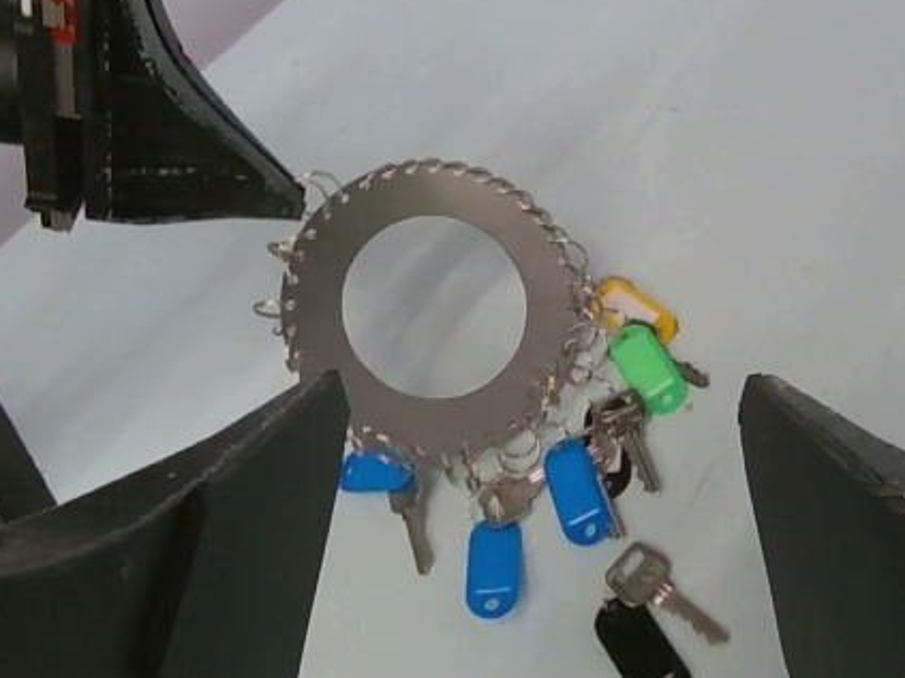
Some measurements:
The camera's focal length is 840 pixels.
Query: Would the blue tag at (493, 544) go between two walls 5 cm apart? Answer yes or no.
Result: yes
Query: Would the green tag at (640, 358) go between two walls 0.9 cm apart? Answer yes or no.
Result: no
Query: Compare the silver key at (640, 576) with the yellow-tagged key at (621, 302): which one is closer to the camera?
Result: the silver key
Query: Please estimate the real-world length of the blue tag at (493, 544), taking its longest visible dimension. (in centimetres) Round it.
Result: roughly 4 cm
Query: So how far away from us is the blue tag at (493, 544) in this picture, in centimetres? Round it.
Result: roughly 36 cm
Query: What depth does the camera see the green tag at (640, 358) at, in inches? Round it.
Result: roughly 15 in
